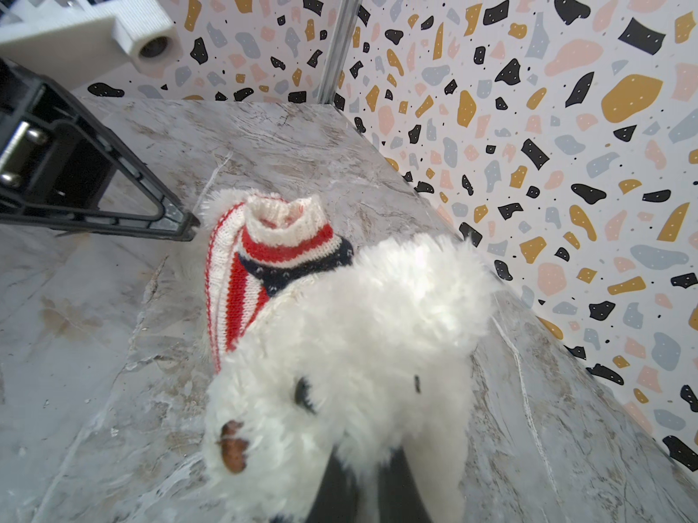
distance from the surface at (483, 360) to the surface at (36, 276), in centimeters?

Around 54.2 cm.

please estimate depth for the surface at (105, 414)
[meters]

Around 0.262 m.

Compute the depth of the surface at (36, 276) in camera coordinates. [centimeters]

Around 30.8 cm.

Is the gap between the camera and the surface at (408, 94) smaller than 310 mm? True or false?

False.

